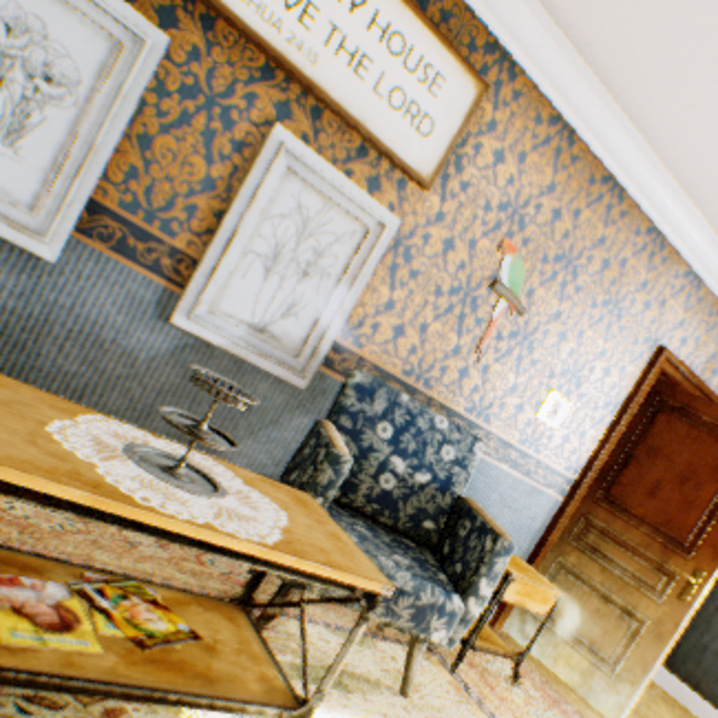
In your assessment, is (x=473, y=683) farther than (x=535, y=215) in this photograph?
No

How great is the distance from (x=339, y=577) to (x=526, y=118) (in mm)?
2962

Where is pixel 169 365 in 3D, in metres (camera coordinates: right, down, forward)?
(-0.86, 0.07, 3.56)

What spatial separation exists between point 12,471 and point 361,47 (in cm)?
259

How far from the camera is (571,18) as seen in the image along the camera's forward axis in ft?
12.0

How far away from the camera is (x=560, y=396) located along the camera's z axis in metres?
4.67

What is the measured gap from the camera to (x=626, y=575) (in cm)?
461

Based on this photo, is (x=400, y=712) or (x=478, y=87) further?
(x=478, y=87)

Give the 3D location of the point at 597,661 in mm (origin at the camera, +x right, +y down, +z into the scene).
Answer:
(1670, 2117, 4494)

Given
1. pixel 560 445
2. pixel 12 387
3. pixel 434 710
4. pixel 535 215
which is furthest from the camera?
pixel 560 445

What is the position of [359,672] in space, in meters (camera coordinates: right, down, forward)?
(0.00, 1.45, 3.09)

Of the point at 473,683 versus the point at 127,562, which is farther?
the point at 473,683

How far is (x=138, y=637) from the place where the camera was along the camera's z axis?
2.05m

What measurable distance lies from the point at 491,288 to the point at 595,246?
82cm

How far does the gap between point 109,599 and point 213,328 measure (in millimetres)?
1593

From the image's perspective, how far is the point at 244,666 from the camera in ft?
7.21

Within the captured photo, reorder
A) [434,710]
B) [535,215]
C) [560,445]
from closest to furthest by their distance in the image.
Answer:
1. [434,710]
2. [535,215]
3. [560,445]

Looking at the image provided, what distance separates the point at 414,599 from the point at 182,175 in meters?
2.08

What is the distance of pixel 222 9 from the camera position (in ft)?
10.5

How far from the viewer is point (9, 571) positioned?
83.6 inches

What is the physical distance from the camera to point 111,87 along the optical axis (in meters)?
3.17

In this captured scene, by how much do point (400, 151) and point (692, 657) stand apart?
204 inches

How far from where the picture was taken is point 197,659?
2.11m
